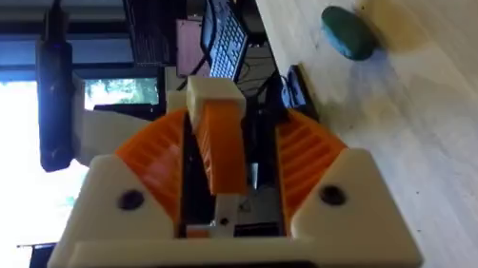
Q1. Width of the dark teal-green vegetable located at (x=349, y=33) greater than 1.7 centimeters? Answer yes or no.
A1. Yes.

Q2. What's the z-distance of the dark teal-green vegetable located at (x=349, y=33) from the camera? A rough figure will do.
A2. 32 centimeters.

